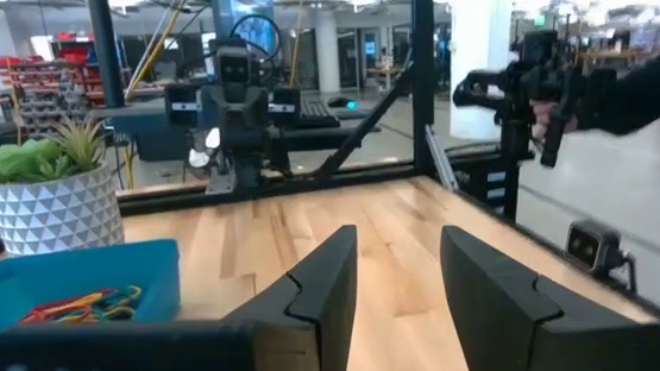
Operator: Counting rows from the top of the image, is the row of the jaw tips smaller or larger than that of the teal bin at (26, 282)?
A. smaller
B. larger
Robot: A. smaller
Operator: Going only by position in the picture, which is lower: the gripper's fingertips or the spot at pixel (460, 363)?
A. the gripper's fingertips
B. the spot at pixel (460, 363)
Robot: B. the spot at pixel (460, 363)
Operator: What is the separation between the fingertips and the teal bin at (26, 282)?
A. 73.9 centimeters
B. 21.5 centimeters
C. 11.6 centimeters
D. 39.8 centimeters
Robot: D. 39.8 centimeters
